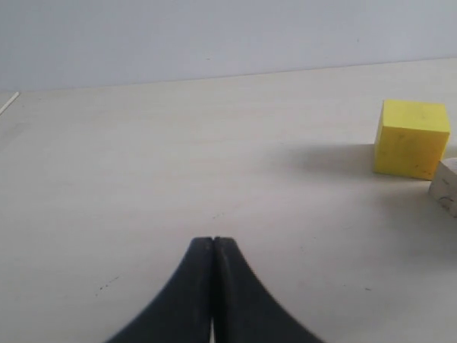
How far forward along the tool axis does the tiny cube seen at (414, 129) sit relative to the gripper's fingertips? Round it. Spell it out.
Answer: Twenty-six centimetres
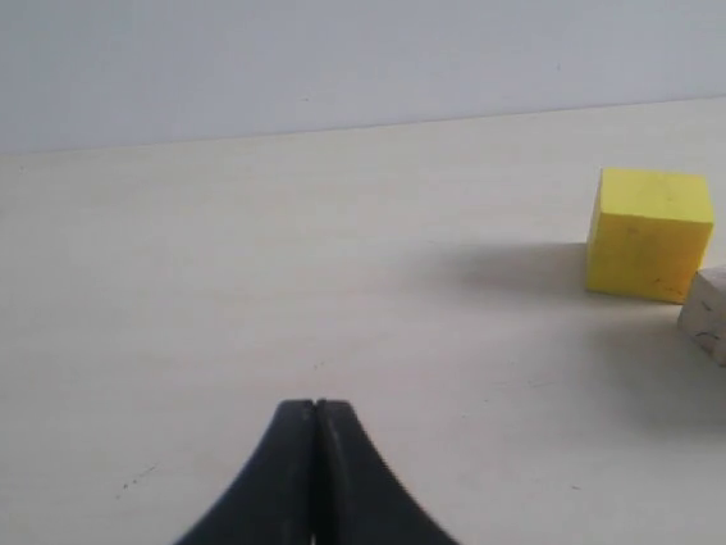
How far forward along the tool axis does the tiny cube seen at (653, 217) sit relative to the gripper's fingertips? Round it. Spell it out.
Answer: Twenty-six centimetres
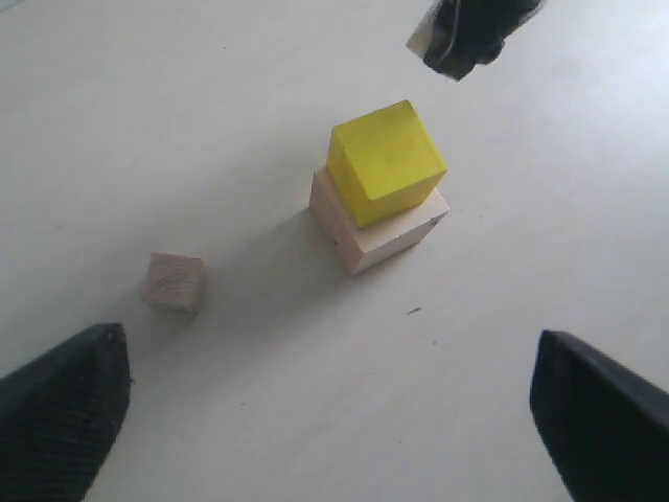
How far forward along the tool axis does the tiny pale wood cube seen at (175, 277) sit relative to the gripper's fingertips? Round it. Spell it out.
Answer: Twenty-seven centimetres
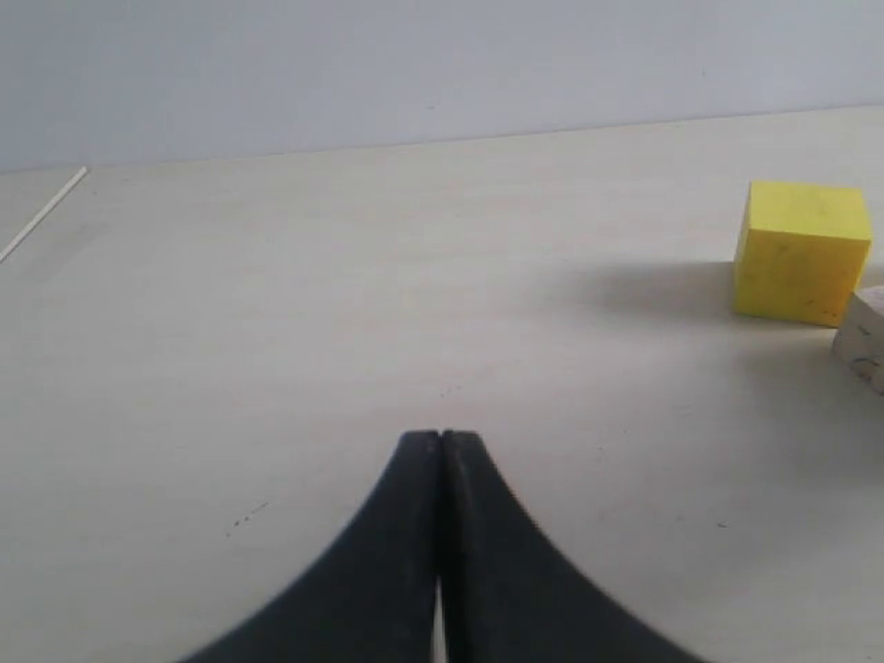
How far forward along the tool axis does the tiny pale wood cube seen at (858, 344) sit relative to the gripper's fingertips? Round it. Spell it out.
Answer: Twenty-three centimetres
